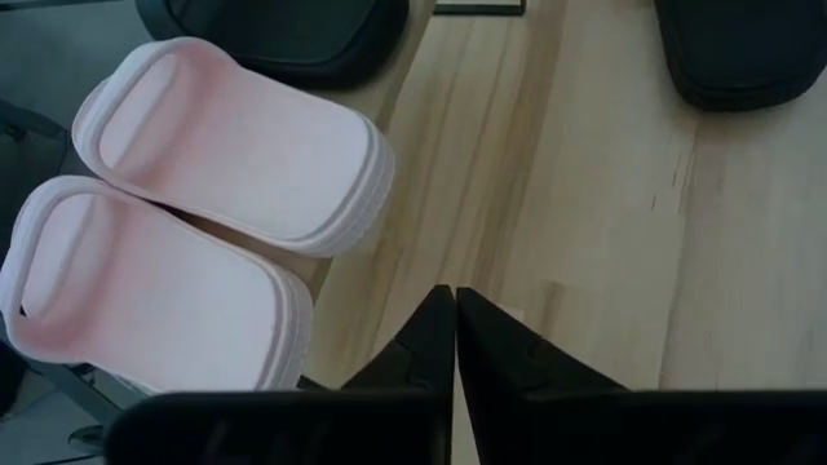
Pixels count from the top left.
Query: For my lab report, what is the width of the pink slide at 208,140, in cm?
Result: 8.4 centimetres
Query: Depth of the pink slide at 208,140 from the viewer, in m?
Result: 0.240 metres
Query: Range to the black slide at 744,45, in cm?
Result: 28.4 centimetres
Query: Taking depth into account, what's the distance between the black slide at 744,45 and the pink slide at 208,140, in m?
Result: 0.356 metres
